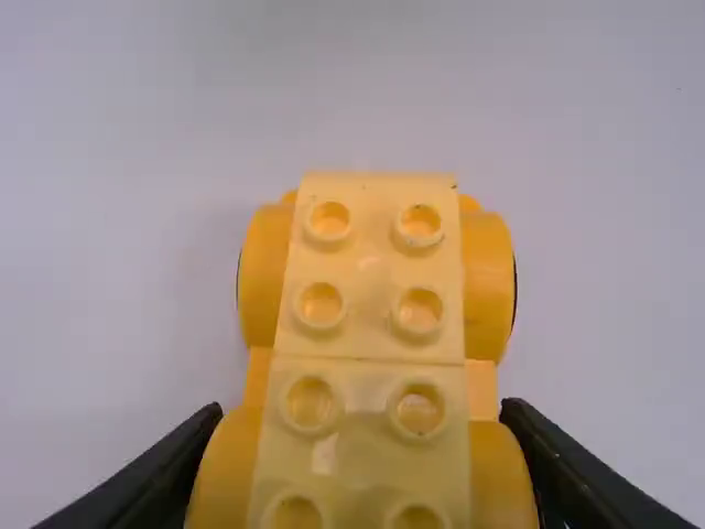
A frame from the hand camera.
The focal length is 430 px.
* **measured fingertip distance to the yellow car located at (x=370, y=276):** 3.8 centimetres
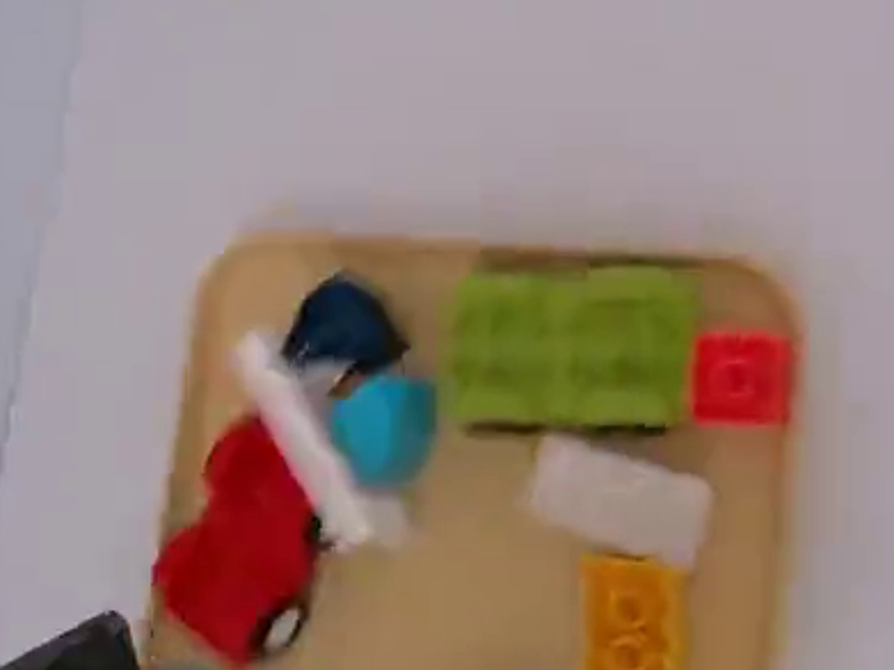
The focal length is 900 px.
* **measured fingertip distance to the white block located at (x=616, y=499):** 22.8 centimetres
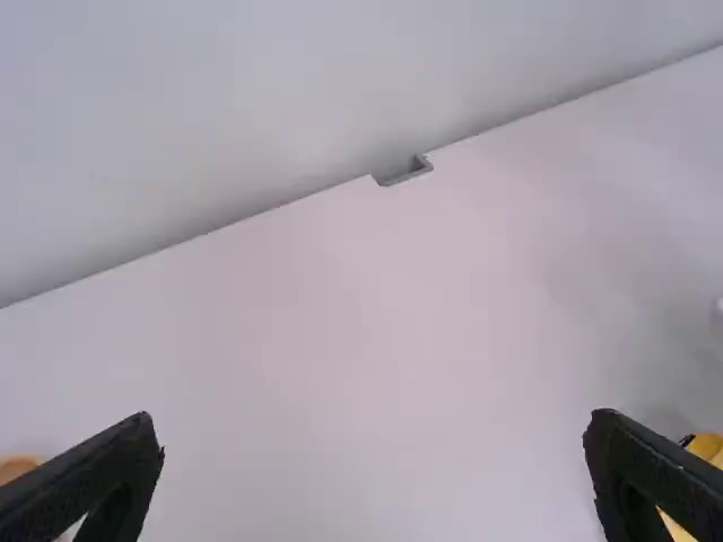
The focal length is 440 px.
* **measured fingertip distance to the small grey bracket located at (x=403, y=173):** 44.6 centimetres
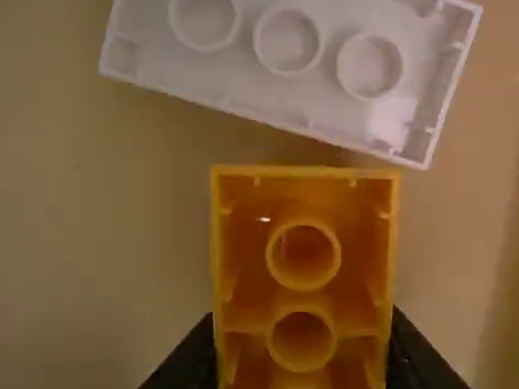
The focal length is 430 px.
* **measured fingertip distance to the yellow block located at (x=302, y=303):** 2.0 centimetres
